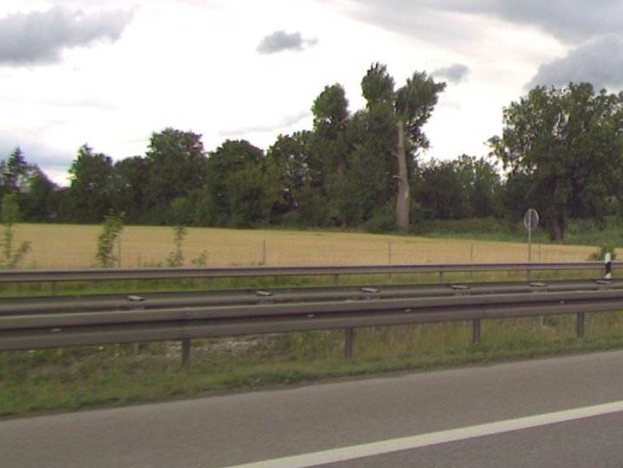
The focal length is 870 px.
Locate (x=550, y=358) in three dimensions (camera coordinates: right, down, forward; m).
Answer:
(2.98, 1.51, 10.57)

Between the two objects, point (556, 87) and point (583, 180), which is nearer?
point (583, 180)

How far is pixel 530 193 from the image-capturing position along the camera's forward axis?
242 feet

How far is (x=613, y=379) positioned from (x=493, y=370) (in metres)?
1.43

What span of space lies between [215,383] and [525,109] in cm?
6937

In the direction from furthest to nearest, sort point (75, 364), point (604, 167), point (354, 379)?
point (604, 167)
point (75, 364)
point (354, 379)

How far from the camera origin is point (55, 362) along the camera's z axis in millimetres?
12686

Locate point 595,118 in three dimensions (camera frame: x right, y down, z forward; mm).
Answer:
(23598, -9382, 69926)

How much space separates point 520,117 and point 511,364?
6648cm

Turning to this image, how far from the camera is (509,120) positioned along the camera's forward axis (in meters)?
77.2

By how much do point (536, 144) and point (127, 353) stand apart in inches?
2470

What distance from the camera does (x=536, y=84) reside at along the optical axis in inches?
2934

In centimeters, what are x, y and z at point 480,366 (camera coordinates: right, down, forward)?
(198, 150, 1006)

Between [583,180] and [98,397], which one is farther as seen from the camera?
[583,180]

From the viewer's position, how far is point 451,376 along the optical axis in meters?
9.33

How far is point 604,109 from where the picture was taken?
2903 inches

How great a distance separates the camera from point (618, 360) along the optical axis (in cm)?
1031

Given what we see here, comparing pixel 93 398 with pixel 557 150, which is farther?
pixel 557 150

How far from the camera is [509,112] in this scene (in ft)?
247

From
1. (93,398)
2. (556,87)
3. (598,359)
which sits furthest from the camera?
(556,87)

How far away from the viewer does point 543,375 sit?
9.34 metres

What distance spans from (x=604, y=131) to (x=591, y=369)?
63.8 meters

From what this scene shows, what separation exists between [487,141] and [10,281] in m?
57.3
